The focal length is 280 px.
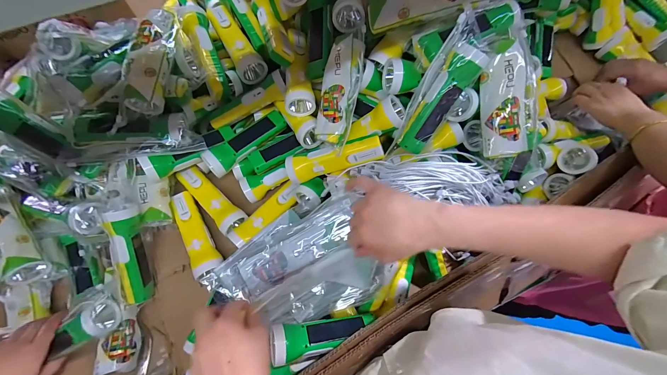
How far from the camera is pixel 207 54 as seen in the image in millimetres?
495

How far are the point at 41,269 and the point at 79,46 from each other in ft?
1.199

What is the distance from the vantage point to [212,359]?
0.285 meters

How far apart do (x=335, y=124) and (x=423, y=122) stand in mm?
137

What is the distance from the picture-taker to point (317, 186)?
510 millimetres

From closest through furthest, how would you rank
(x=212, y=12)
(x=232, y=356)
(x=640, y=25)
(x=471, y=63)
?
(x=232, y=356), (x=471, y=63), (x=212, y=12), (x=640, y=25)

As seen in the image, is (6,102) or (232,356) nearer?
(232,356)

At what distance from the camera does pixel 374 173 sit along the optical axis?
457 millimetres

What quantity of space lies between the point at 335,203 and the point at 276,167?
14.9cm

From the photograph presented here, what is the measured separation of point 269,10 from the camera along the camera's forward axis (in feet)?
1.611

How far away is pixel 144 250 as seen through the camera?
484 mm

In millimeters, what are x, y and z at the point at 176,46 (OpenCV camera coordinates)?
(-255, -229, 458)

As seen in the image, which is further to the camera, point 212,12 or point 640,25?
point 640,25

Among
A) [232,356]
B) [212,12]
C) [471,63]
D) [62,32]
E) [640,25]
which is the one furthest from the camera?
[640,25]

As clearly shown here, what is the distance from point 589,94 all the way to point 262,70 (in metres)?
0.606

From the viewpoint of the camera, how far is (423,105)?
1.394ft

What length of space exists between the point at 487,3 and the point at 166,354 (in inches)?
28.49

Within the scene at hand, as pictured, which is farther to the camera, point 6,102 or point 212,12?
point 212,12

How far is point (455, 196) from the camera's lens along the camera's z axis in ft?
1.437

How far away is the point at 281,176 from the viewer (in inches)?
21.35

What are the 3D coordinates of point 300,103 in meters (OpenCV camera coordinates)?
(-0.057, -0.146, 0.492)

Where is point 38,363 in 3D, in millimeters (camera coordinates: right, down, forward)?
(-420, 251, 402)

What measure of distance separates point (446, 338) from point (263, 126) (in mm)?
446
